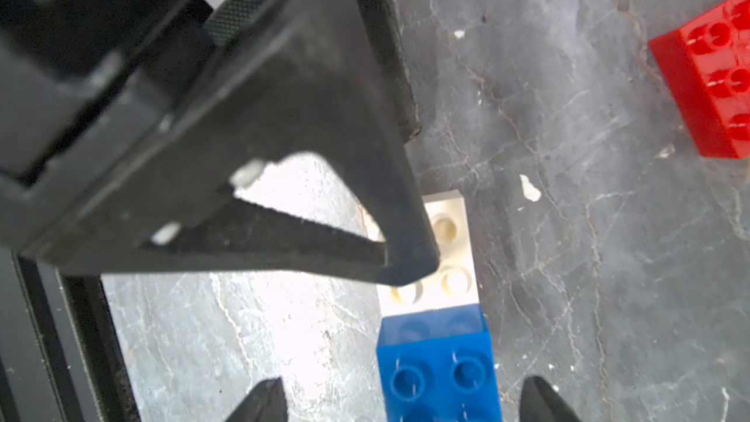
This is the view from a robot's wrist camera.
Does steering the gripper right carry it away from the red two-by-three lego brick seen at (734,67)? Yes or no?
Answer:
no
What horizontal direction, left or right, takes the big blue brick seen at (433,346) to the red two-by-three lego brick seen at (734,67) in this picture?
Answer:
right
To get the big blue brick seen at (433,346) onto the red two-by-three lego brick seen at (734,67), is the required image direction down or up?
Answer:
up
